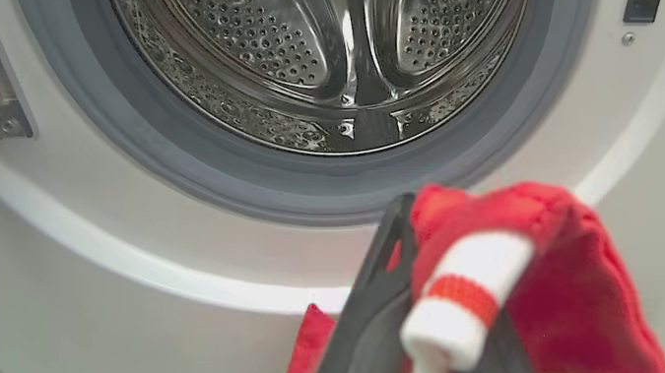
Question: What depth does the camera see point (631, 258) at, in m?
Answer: about 0.358 meters

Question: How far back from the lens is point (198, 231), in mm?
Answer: about 377 millimeters

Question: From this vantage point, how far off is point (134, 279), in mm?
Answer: about 378 millimeters

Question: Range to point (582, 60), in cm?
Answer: about 27.8 centimeters

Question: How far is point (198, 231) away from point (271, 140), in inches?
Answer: about 3.2 inches

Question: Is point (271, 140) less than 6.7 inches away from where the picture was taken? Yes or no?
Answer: no

